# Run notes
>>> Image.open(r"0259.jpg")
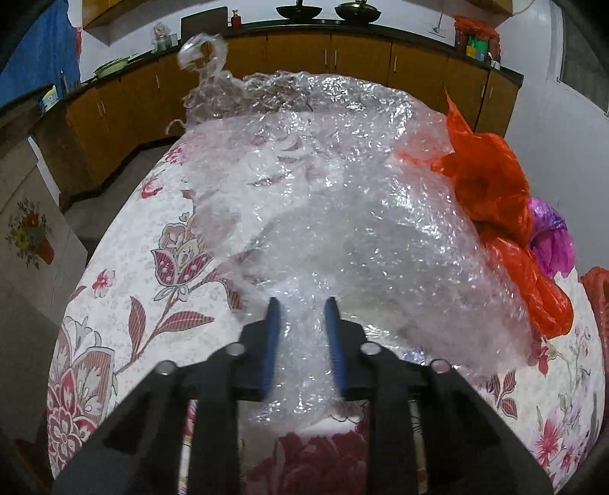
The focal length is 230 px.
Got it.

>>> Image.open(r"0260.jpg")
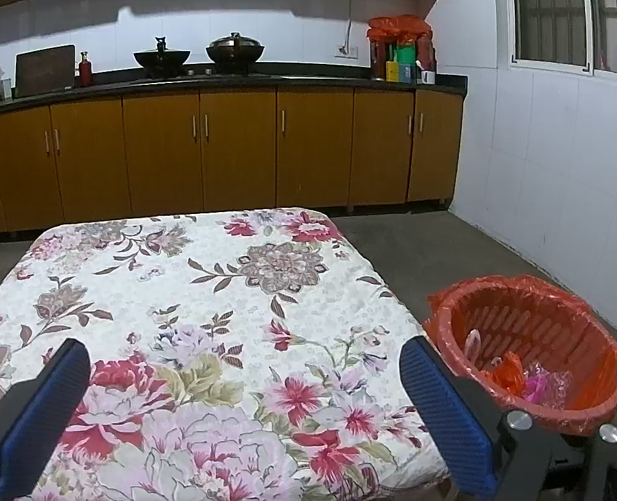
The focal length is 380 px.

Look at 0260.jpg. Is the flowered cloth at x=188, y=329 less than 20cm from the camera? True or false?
false
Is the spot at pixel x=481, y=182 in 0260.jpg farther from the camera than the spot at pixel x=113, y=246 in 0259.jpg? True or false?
true
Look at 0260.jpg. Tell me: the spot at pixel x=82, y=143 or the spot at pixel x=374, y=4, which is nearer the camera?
the spot at pixel x=82, y=143
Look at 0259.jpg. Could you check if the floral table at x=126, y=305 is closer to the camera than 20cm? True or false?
true
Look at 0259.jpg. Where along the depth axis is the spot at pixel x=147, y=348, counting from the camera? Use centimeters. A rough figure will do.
11cm
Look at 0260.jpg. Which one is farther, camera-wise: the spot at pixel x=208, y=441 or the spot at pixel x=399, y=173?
the spot at pixel x=399, y=173
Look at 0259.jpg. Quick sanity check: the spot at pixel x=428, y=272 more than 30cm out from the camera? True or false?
false
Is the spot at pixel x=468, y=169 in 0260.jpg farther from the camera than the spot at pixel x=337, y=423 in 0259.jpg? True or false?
true
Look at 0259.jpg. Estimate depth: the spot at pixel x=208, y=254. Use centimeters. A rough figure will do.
16cm
